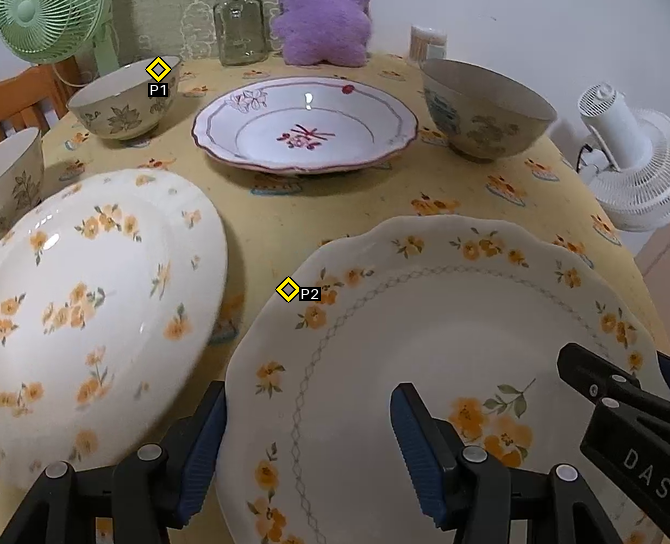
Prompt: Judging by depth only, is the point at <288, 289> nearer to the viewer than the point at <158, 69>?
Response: yes

